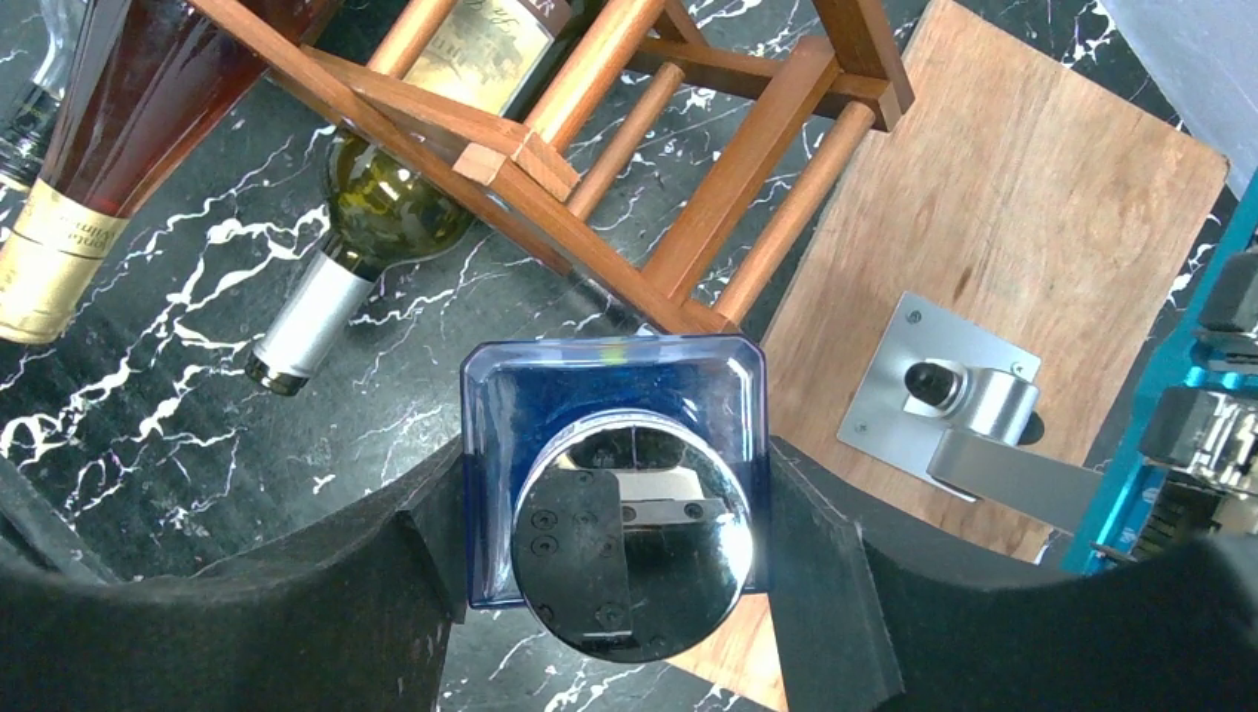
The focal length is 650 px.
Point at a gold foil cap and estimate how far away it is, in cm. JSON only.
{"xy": [63, 238], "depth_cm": 24.0}
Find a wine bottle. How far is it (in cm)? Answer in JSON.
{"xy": [505, 40], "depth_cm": 27.5}
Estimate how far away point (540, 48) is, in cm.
28.3
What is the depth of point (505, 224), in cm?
28.2
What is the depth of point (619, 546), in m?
0.11
